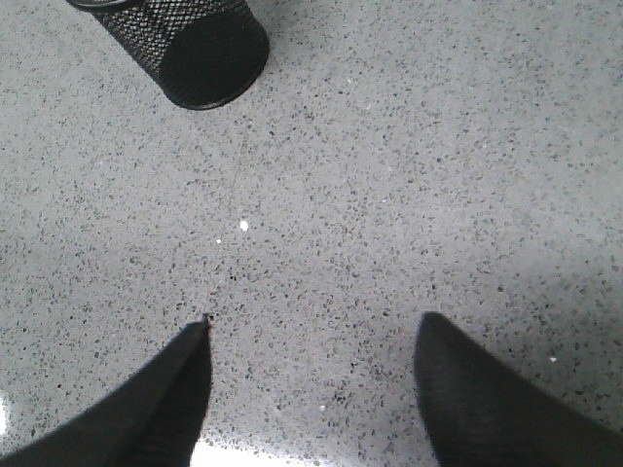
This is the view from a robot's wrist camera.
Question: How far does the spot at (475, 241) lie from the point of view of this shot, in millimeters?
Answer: 241mm.

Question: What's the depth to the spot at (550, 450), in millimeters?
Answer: 62mm.

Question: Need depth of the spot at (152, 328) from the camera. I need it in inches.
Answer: 10.8in.

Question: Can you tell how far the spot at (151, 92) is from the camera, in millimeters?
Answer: 343mm.

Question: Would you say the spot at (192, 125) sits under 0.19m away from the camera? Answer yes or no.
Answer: No.

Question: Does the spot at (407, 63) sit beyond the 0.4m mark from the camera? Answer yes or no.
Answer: No.

